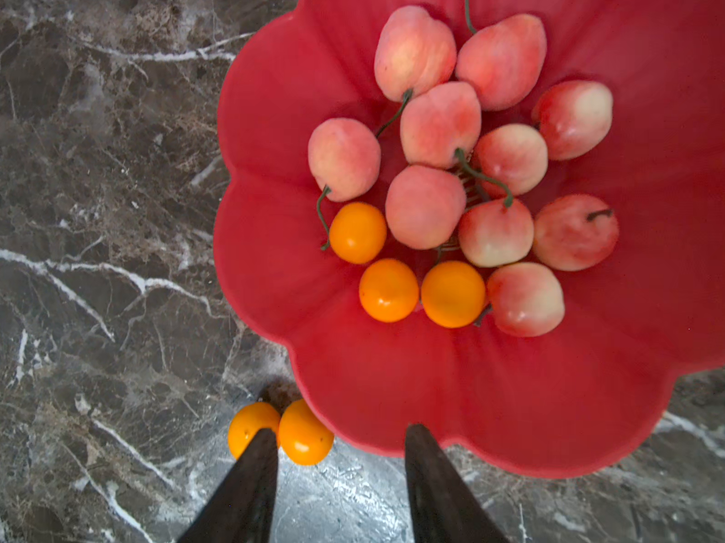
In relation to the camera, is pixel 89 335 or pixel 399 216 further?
pixel 89 335

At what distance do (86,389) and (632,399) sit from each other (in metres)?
0.341

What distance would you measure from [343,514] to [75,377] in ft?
0.742

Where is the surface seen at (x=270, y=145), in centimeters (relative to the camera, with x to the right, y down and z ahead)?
(-5.3, -6.7, 17.2)

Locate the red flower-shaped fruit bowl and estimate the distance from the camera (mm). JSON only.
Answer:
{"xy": [473, 400], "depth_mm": 154}

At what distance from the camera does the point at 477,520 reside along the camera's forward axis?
6.3cm

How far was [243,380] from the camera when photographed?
0.679 ft

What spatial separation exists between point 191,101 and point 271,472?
23.9 centimetres

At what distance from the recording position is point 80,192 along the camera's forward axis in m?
0.230

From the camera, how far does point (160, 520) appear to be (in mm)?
213

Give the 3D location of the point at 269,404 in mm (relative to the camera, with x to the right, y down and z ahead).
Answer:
(-60, 79, 193)

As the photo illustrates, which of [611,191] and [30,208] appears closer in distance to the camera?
[611,191]

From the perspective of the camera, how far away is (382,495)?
0.632 feet

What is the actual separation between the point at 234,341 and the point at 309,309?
7.7cm

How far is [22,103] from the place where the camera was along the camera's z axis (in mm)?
241

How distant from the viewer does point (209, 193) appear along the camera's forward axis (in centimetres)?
21.5

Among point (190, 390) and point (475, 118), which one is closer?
point (475, 118)

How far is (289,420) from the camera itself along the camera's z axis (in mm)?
177
